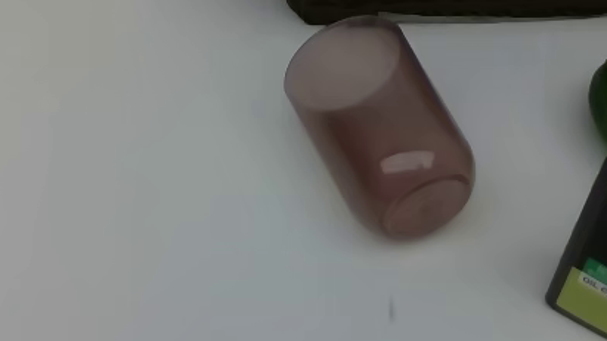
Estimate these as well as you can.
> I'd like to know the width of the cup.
Around 5.5cm.
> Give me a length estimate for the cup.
Around 11.3cm.
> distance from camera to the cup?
Around 40.9cm.
